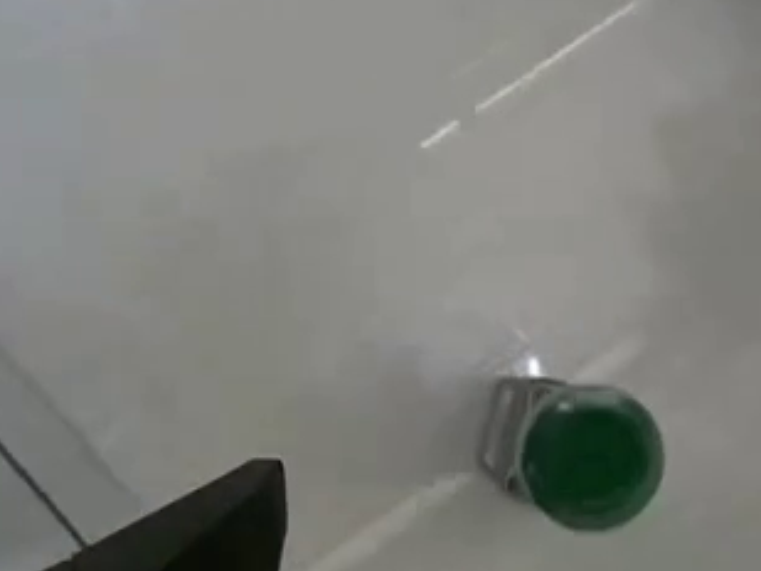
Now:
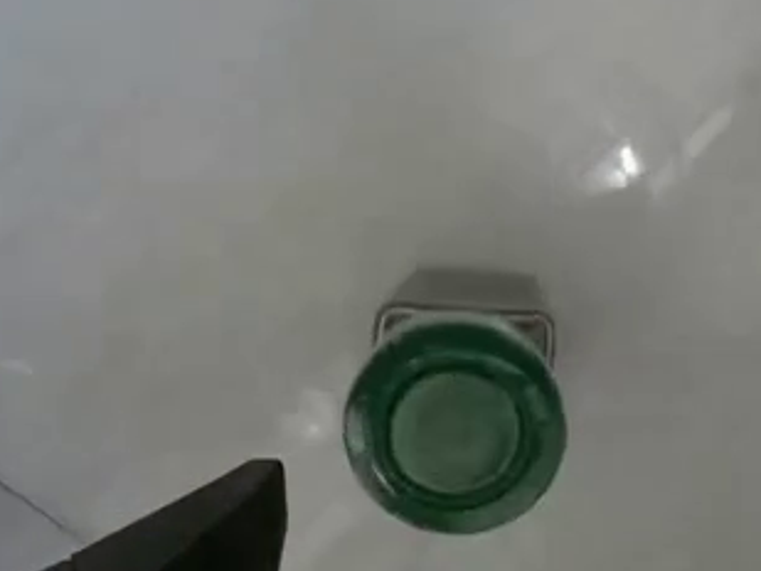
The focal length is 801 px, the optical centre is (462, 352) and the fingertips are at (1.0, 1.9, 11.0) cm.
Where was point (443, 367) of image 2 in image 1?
[586, 415]
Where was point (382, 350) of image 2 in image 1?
[544, 411]
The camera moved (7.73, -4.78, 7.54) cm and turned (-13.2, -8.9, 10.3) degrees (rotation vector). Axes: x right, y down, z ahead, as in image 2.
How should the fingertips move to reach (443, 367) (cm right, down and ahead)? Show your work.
Match in image 1: (586, 415)
Lens distortion: small
With the camera's turn undone = (586, 415) rotated by (13.2, 8.9, -10.3) degrees = (713, 193)
Shift in x = 713 - 443 = 270 px
Pixels from centre = 713 - 462 = 251 px
Depth = (focal length × move right - pixels from centre × move ahead) / shift = (801 × 7.73 - 251 × 7.54) / 270 = (6191.73 - 1892.54) / 270 = 4299.19 / 270 = 15.9 cm
Right of the camera = (x - centre x) × depth / focal length = (443 - 462) × 15.9 / 801 = -0.4 cm
Down from the camera = (y - centre y) × depth / focal length = (367 - 352) × 15.9 / 801 = 0.3 cm
Offset = (right, down, depth) - fingertips = (-0.4, 0.3, 15.9) - (1.0, 1.9, 11.0) = (-1.4, -1.6, 4.9) cm
If I closed now, would that point be between the fingertips? no
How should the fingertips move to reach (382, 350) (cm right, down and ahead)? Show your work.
Match in image 1: (544, 411)
Lens distortion: small
With the camera's turn undone = (544, 411) rotated by (13.2, 8.9, -10.3) degrees = (667, 197)
Shift in x = 667 - 382 = 285 px
Pixels from centre = 667 - 462 = 205 px
Depth = (focal length × move right - pixels from centre × move ahead) / shift = (801 × 7.73 - 205 × 7.54) / 285 = (6191.73 - 1545.7) / 285 = 4646.03 / 285 = 16.3 cm
Right of the camera = (x - centre x) × depth / focal length = (382 - 462) × 16.3 / 801 = -1.6 cm
Down from the camera = (y - centre y) × depth / focal length = (350 - 352) × 16.3 / 801 = 0.0 cm
Offset = (right, down, depth) - fingertips = (-1.6, 0.0, 16.3) - (1.0, 1.9, 11.0) = (-2.6, -1.9, 5.3) cm
If I closed now, would that point be between the fingertips? no
